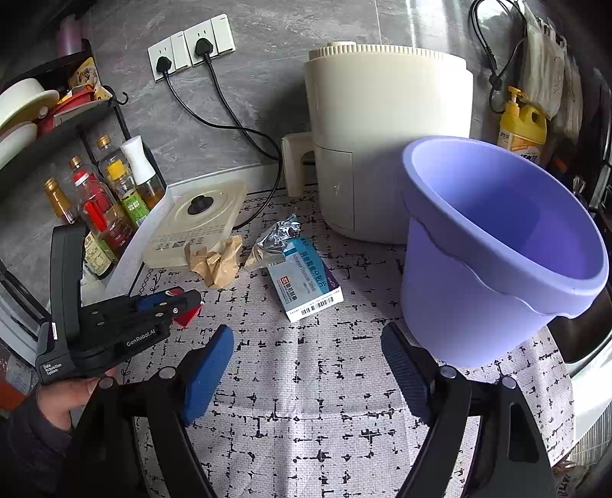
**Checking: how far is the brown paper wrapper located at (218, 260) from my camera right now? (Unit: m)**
Estimated at 0.294 m.

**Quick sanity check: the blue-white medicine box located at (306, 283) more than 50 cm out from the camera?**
No.

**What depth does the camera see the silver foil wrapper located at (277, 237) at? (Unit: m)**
It's 0.294 m away.

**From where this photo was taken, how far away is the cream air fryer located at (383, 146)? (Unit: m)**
Approximately 0.209 m.

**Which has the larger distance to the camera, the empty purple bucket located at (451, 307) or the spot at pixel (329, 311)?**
The spot at pixel (329, 311) is deeper.

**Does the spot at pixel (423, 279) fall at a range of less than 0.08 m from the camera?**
No.

